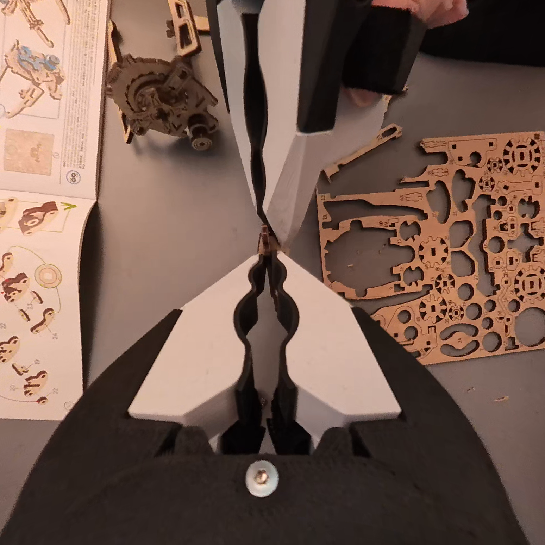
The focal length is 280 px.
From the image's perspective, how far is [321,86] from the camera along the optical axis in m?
0.088

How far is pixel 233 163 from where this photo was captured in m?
0.199

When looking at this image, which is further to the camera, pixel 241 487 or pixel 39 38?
pixel 39 38

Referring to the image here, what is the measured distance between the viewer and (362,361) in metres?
0.076

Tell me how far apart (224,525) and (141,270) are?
17.5cm

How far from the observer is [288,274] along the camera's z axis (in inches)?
4.47

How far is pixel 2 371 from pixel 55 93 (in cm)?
18.1

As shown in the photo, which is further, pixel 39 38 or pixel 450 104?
pixel 450 104

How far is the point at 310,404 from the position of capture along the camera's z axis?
0.067 meters

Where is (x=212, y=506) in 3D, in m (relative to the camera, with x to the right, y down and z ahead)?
(-0.010, 0.039, 0.046)

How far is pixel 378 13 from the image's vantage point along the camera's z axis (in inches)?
3.73

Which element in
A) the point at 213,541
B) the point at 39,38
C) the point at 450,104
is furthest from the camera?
the point at 450,104

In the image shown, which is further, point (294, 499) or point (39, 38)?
point (39, 38)

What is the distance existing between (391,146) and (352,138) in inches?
4.10

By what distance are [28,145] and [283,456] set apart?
234mm

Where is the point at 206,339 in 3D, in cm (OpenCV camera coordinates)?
(-1.9, 2.0, 8.3)

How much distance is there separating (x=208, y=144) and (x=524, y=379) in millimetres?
294

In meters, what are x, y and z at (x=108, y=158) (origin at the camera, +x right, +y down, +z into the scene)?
(-0.109, -0.075, 0.190)

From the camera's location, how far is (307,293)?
0.335 ft

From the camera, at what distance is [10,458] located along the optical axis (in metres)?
0.184

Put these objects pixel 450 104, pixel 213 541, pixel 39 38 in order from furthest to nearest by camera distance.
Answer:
1. pixel 450 104
2. pixel 39 38
3. pixel 213 541

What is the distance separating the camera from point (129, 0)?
0.191 meters

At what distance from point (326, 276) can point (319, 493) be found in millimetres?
160
